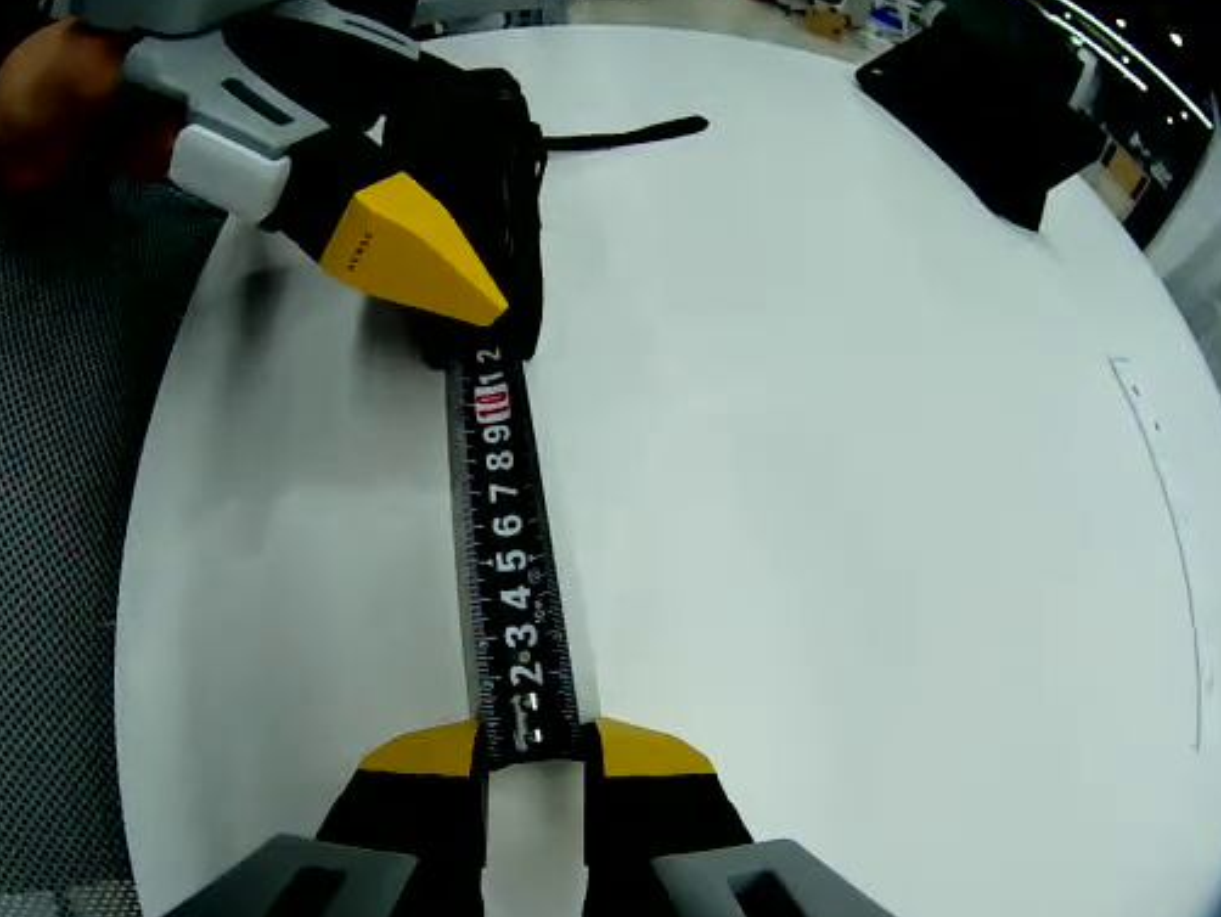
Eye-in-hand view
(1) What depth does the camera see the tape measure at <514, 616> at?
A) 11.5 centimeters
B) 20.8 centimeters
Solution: A
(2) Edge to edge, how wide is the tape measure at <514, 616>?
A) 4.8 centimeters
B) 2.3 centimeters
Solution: B
